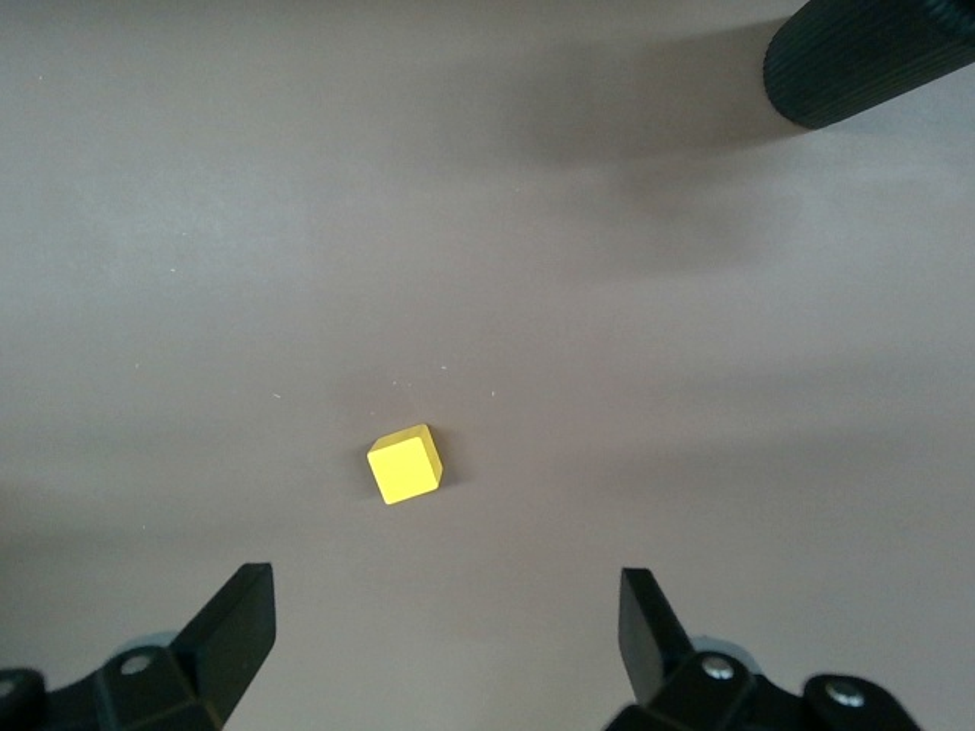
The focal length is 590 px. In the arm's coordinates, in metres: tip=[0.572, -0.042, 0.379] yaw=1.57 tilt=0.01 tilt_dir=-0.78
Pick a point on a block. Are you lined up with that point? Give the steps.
Block: pixel (405, 465)
Spot straight below the gripper: (480, 380)
Gap right in the image ≈ -0.062 m
Gap up in the image ≈ -0.063 m
Image right, in the arm's axes = (cos(yaw), sin(yaw)) = (cos(1.57), sin(1.57)) = (0.001, 1.000)
Image up, in the arm's axes = (-sin(yaw), cos(yaw)) = (-1.000, 0.001)
Move = gap right × image right + gap up × image up = -0.062 × (0.001, 1.000) + (-0.063) × (-1.000, 0.001) = (0.063, -0.062) m
New position = tip + move = (0.572, -0.042) + (0.063, -0.062) = (0.635, -0.104) m
Length of the move = √(0.063² + (-0.062)²) = 0.088 m
Lined up (within 0.02 m)? 0.088 ≥ 0.02, so no
